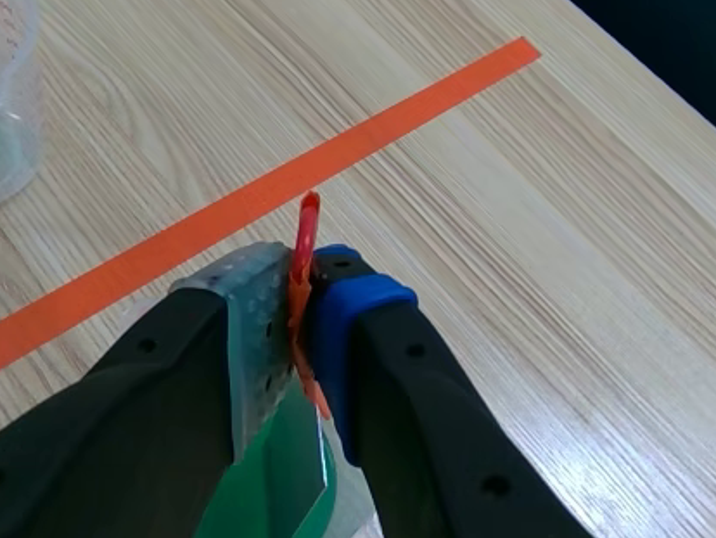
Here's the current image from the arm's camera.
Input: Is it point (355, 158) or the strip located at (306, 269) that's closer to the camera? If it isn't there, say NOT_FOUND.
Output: The strip located at (306, 269).
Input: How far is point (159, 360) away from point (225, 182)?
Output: 27 centimeters.
